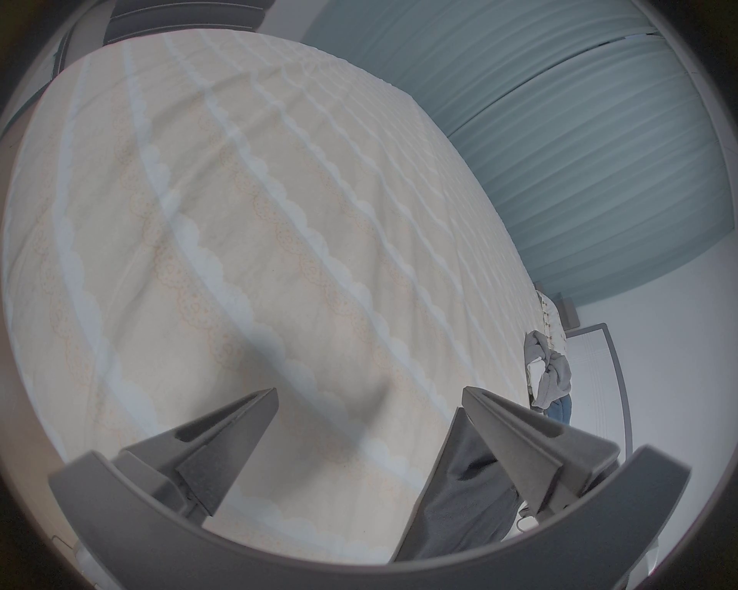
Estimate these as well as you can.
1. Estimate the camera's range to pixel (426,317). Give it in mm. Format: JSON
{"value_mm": 205}
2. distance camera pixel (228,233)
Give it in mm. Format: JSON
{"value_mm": 108}
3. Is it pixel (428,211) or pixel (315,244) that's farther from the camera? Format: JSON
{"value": "pixel (428,211)"}
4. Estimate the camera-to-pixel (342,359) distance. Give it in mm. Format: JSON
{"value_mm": 133}
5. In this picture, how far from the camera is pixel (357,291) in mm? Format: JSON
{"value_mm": 160}
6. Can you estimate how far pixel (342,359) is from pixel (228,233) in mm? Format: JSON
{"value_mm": 112}
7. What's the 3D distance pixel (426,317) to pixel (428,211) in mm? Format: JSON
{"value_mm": 183}
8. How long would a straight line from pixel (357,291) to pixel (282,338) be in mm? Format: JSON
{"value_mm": 70}
